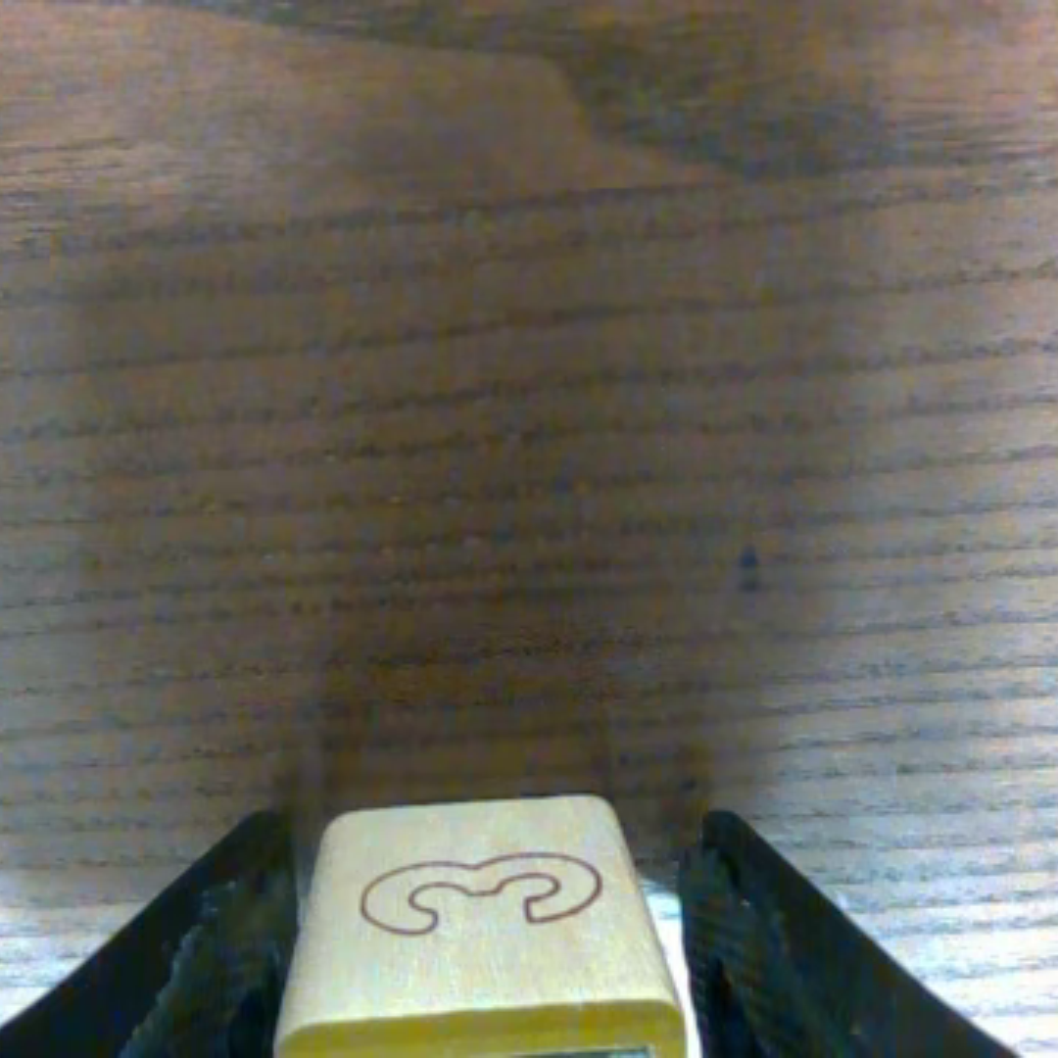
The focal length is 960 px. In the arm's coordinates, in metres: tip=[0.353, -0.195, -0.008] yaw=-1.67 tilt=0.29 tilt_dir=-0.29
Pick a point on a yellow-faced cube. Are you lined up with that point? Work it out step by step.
Yellow-faced cube: pixel (480, 900)
Going straight down, the gripper lands at: (471, 867)
Error right in the image ≈ 0.000 m
Error up in the image ≈ 0.006 m, after correcting for the viewing angle (in raw pixels, the point is below the landing spot)
Image right, in the arm's axes = (cos(yaw), sin(yaw)) = (cos(-1.67), sin(-1.67)) = (-0.099, -0.995)
Image up, in the arm's axes = (-sin(yaw), cos(yaw)) = (0.995, -0.099)
Move = error right × image right + error up × image up = 0.000 × (-0.099, -0.995) + 0.006 × (0.995, -0.099) = (0.006, -0.001) m
Target = tip + move = (0.353, -0.195) + (0.006, -0.001) = (0.359, -0.196) m
Distance to move = √(0.006² + (-0.001)²) = 0.006 m
Lined up (within 0.02 m)? 0.006 < 0.02, so yes
